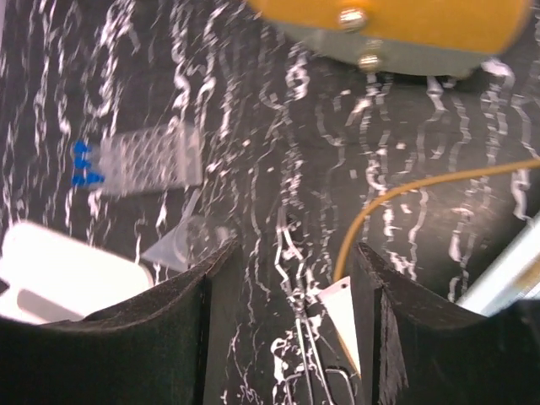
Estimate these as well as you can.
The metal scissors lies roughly 28.5 centimeters from the fingertips.
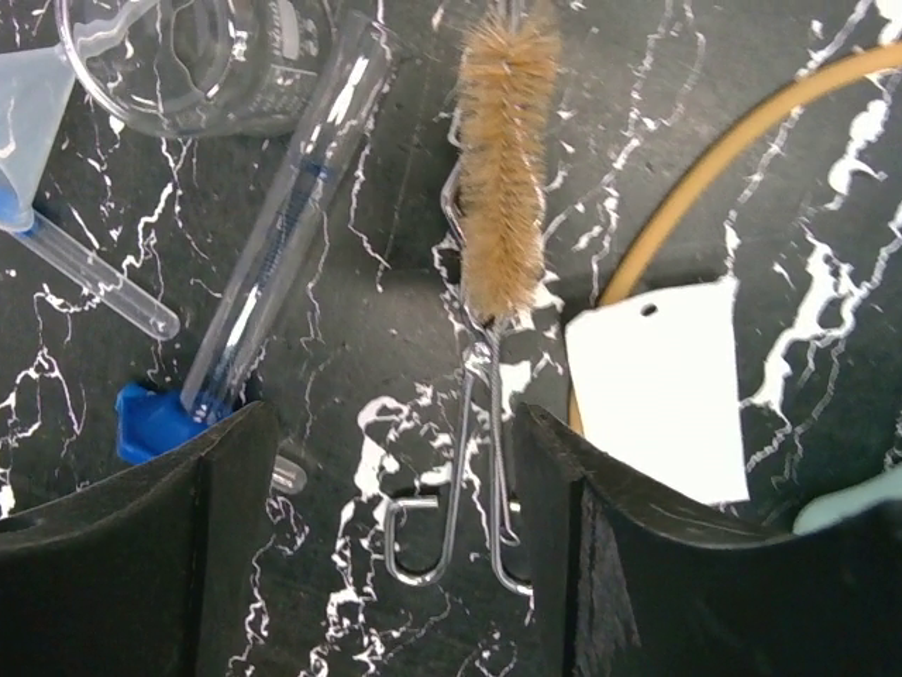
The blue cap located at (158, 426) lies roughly 11.3 centimeters from the fingertips.
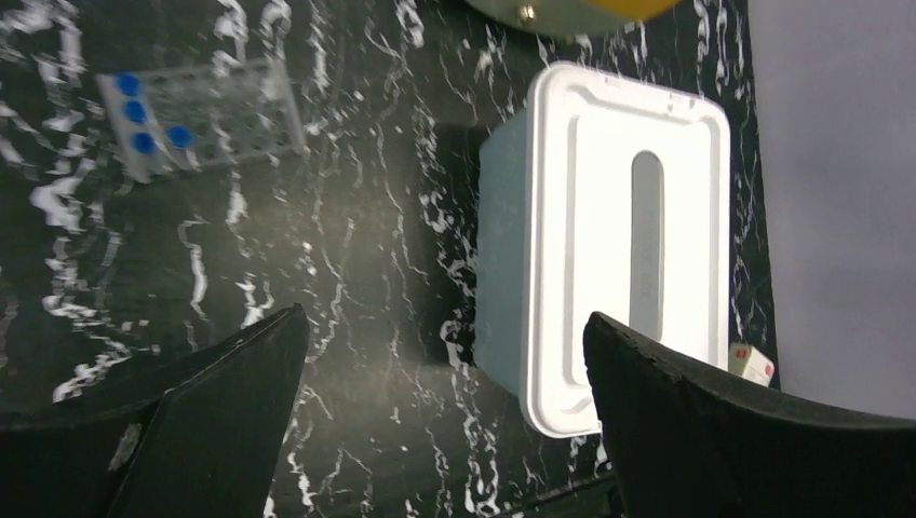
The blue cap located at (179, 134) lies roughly 26.3 centimeters from the fingertips.
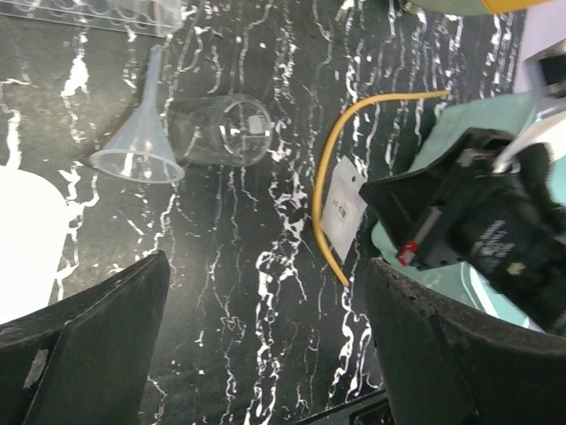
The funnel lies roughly 16.4 centimeters from the fingertips.
